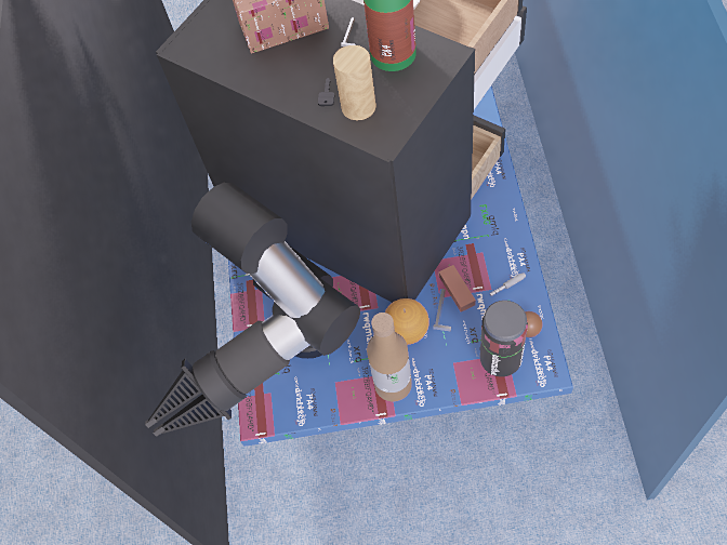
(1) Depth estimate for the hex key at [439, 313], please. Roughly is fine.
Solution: Approx. 1.4 m.
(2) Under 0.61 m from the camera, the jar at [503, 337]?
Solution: No.
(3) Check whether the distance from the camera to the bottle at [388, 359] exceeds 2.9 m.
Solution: No.
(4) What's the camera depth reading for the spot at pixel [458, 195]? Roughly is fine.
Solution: Approx. 1.4 m.
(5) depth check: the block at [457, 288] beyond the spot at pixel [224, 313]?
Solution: No.
